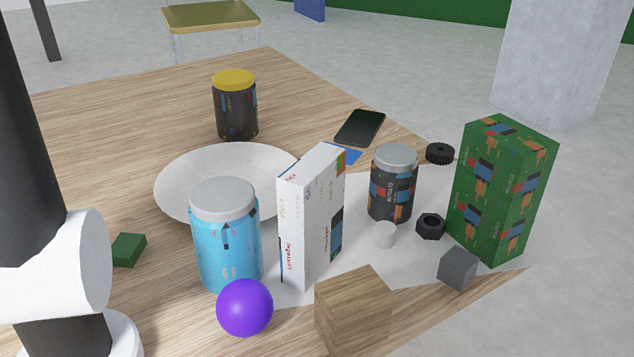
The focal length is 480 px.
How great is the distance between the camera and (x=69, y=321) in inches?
17.13

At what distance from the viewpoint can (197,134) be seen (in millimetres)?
956

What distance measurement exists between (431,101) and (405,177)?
206.4 centimetres

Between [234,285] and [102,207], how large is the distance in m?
0.342

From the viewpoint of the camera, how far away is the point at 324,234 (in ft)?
1.994

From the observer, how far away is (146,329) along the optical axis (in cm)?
56.7

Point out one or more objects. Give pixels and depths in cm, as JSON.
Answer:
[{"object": "nut", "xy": [430, 226], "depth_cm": 69.4}, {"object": "ball", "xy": [244, 307], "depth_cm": 51.9}, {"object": "jar", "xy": [393, 183], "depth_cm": 67.5}, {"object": "cube", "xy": [458, 268], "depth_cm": 60.2}]

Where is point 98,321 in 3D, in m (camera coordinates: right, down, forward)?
(-0.216, 0.141, 0.470)

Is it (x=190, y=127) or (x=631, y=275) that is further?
(x=631, y=275)

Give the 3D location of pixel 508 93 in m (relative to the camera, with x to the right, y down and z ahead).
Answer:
(0.999, -0.441, 2.484)

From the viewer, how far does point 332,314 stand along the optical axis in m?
0.499

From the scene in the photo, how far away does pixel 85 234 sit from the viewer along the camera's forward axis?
413 millimetres

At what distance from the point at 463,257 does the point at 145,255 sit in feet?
1.426

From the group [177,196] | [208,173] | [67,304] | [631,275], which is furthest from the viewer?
[631,275]

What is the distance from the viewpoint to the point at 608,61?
7.466ft

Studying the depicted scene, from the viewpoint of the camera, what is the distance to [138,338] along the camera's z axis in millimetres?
519

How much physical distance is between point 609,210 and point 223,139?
1.605m

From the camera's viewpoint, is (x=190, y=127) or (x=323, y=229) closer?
(x=323, y=229)
